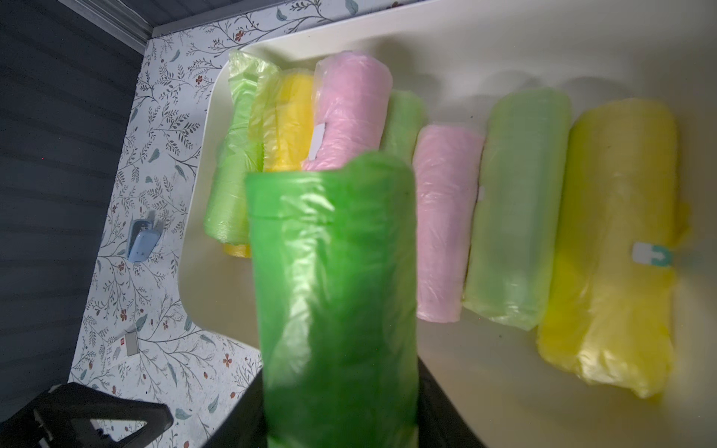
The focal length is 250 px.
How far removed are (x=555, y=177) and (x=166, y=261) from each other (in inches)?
18.37

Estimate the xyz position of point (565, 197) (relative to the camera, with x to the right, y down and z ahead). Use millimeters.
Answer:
(141, -14, 162)

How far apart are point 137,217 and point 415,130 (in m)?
0.47

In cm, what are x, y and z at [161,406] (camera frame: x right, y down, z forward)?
(-12.3, 11.5, 16.6)

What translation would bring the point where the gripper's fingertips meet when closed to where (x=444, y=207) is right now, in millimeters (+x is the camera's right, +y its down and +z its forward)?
(69, -59, 84)

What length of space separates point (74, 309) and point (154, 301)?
290mm

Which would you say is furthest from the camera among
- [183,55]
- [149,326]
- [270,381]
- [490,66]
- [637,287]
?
[183,55]

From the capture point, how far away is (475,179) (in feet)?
0.59

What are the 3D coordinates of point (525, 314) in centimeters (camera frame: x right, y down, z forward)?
(10.6, 5.2, 14.9)

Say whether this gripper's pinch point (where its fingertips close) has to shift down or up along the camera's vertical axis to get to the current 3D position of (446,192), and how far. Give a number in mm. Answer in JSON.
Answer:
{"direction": "up", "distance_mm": 69}

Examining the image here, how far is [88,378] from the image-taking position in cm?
42.1

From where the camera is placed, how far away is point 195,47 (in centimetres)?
41.6

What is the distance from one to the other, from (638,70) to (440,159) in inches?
5.51

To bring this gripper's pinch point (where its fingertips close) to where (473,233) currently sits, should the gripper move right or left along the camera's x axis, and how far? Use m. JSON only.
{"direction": "right", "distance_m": 0.089}

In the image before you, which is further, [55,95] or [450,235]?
[55,95]

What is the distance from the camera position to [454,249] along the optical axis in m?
0.17

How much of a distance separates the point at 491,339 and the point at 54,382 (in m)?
0.77

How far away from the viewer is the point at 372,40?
0.21 m

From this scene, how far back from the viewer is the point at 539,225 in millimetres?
154

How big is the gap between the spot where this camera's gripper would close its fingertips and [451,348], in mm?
146

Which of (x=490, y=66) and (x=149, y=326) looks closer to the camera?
(x=490, y=66)

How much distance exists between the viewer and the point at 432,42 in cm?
19.7

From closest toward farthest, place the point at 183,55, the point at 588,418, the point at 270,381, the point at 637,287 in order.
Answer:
the point at 270,381 < the point at 637,287 < the point at 588,418 < the point at 183,55

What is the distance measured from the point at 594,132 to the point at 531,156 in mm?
37

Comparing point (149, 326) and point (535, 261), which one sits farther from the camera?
point (149, 326)

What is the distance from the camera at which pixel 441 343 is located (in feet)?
0.68

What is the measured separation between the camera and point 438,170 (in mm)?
183
